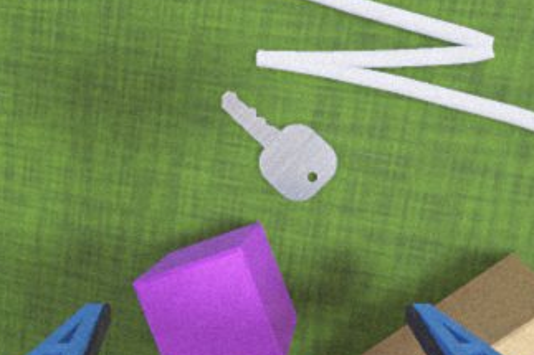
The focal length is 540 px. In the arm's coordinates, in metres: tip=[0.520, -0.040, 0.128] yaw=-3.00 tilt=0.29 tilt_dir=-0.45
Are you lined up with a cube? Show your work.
Cube: pixel (219, 307)
Going straight down, the gripper lands at: (287, 250)
Offset right in the picture ≈ -0.018 m
Offset up in the picture ≈ -0.010 m
Picture right, in the arm's axes = (cos(yaw), sin(yaw)) = (cos(-3.00), sin(-3.00)) = (-0.990, -0.141)
Picture up, in the arm's axes = (-sin(yaw), cos(yaw)) = (0.141, -0.990)
Move = offset right × picture right + offset up × picture up = -0.018 × (-0.990, -0.141) + (-0.010) × (0.141, -0.990) = (0.016, 0.012) m
Goal = tip + move = (0.520, -0.040) + (0.016, 0.012) = (0.536, -0.028) m
Distance to move = √(0.016² + 0.012²) = 0.02000 m
Lined up (within 0.02 m)? 0.02000 ≥ 0.02, so no
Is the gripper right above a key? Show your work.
Key: pixel (286, 152)
Going straight down, the gripper lands at: (287, 250)
Offset right in the picture ≈ 0.000 m
Offset up in the picture ≈ 0.039 m
Picture right, in the arm's axes = (cos(yaw), sin(yaw)) = (cos(-3.00), sin(-3.00)) = (-0.990, -0.141)
Picture up, in the arm's axes = (-sin(yaw), cos(yaw)) = (0.141, -0.990)
Move = offset right × picture right + offset up × picture up = 0.000 × (-0.990, -0.141) + 0.039 × (0.141, -0.990) = (0.005, -0.039) m
Goal = tip + move = (0.520, -0.040) + (0.005, -0.039) = (0.525, -0.079) m
Distance to move = √(0.005² + (-0.039)²) = 0.039 m
Lined up (within 0.02 m)? 0.039 ≥ 0.02, so no
